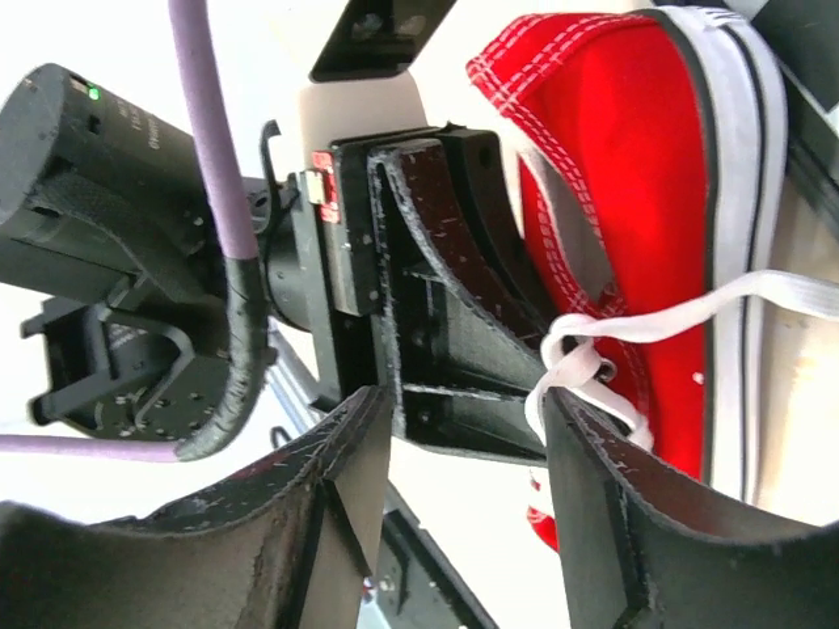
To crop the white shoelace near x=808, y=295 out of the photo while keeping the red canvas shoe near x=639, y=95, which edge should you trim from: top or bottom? bottom
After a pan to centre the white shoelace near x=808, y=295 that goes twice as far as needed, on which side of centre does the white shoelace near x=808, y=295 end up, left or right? left
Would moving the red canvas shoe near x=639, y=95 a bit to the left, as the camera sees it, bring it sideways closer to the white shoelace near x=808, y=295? no
